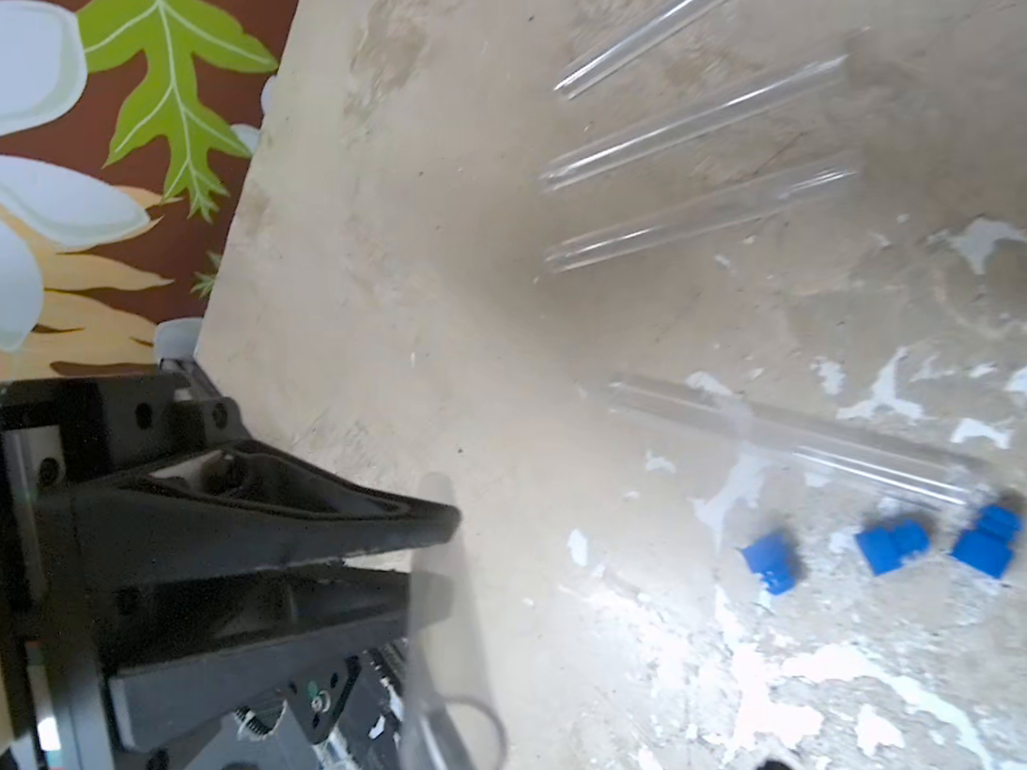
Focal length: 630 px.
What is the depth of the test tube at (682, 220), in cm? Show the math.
Real size ≈ 14.9 cm
Edge pixels: (545, 263), (859, 167)
Apparent size = √((859 − 545)² + (263 − 167)²) = 328 px
Depth = focal length × real size / apparent size = 630 × 14.9 / 328 = 28.6 cm
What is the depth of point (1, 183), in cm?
50.2
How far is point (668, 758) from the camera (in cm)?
28.6
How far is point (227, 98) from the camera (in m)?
0.578
